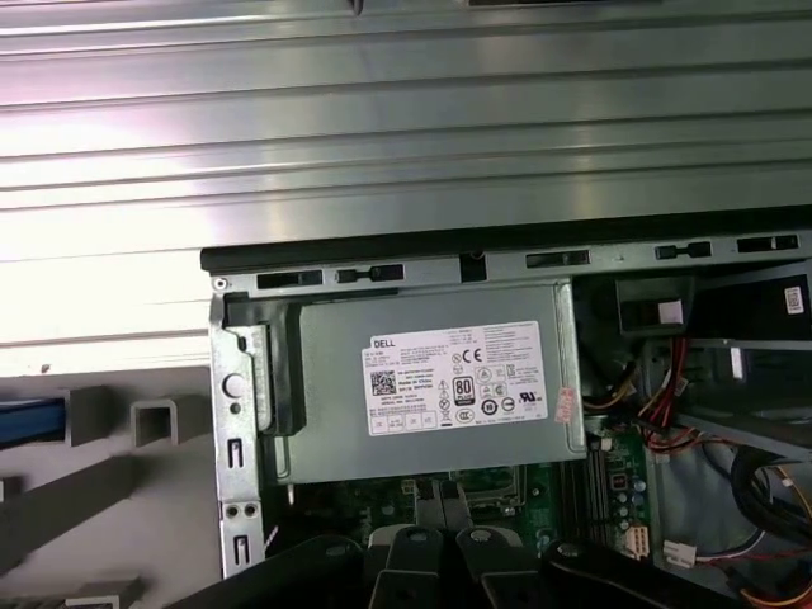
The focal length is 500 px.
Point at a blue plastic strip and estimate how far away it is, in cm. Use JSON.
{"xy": [28, 420], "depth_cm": 29.7}
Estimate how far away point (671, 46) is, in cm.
39.2
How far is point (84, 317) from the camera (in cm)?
37.2
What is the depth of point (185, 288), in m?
0.374
